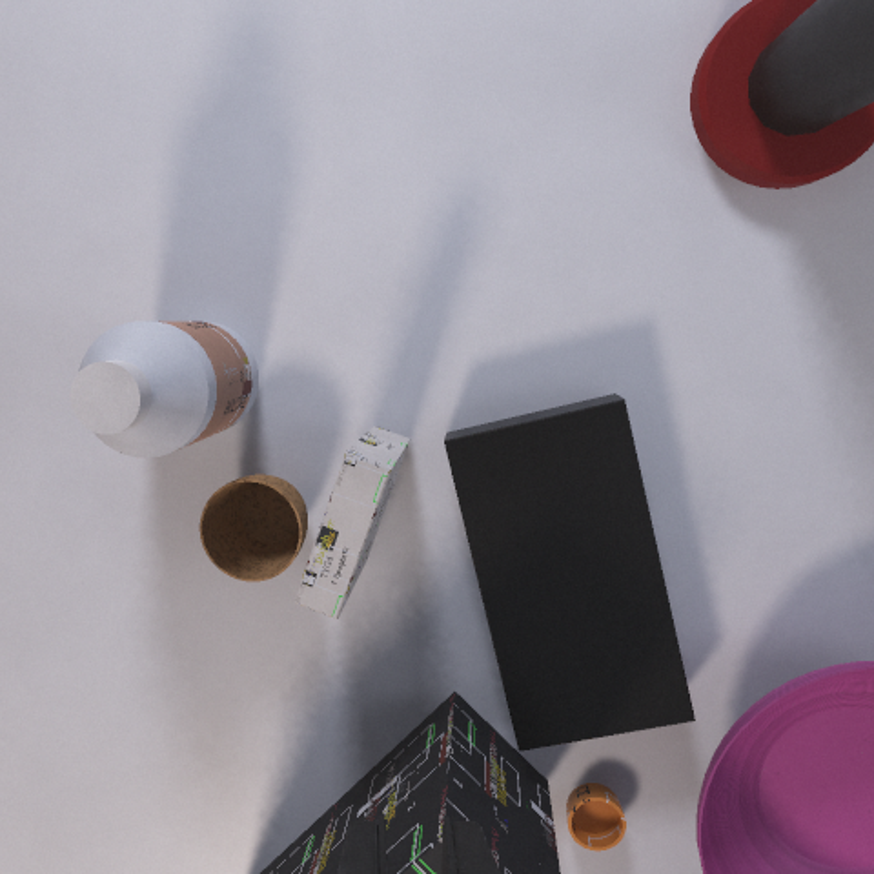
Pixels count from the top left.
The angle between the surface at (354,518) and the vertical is 90 deg.
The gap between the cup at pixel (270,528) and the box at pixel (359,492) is 1 centimetre.
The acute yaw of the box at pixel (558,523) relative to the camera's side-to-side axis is 76 deg.
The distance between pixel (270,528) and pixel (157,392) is 14 centimetres.
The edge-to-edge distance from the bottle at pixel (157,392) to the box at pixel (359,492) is 7 centimetres.
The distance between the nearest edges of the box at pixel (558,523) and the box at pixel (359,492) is 2 centimetres.
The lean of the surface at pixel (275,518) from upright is 90 deg.
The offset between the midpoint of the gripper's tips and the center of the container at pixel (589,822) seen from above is 19 centimetres.
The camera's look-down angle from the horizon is 82 deg.
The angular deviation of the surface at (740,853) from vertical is 53 deg.
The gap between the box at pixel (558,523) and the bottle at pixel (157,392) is 11 centimetres.
